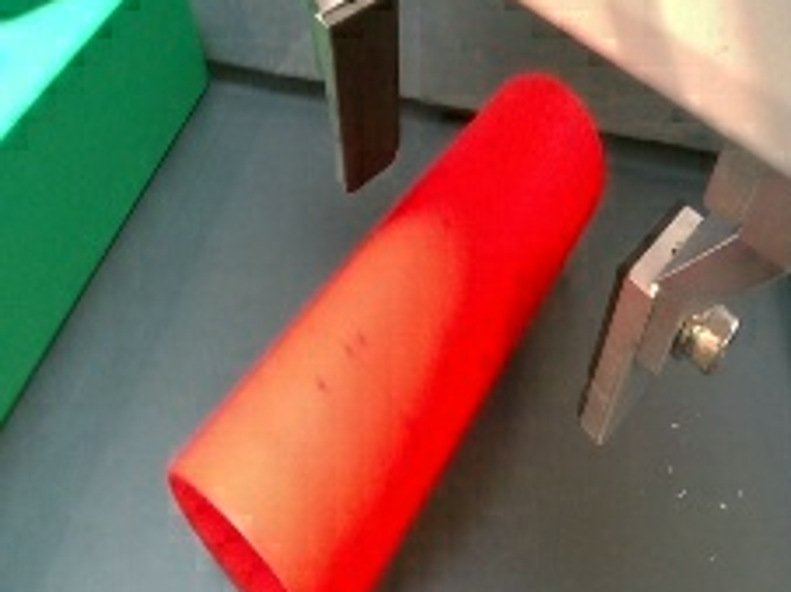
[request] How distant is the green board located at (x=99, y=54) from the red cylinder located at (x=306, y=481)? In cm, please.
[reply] 15.8
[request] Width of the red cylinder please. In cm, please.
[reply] 4.8
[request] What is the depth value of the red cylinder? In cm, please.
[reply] 11.5
